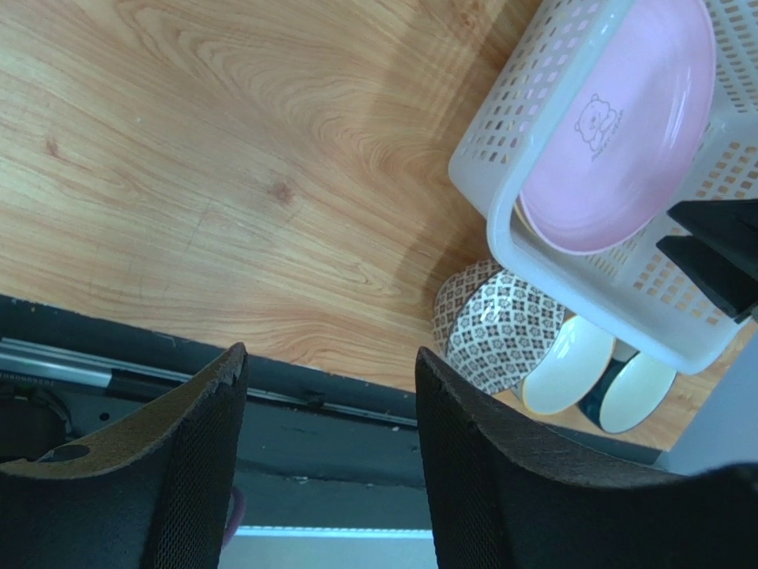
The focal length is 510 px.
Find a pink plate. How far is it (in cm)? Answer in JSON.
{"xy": [615, 159], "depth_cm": 43.3}
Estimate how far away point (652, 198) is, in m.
0.439
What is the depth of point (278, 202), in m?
0.333
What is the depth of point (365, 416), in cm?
46.6
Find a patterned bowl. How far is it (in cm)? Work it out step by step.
Location: (457, 289)
Endpoints: (432, 334), (483, 261)
Apparent size = sqrt((483 - 432)^2 + (334 - 261)^2) = 89 px
Real size ≈ 6.7 cm
Distance from the camera = focal length * real size / apparent size = 510 * 6.7 / 89 = 38.4 cm
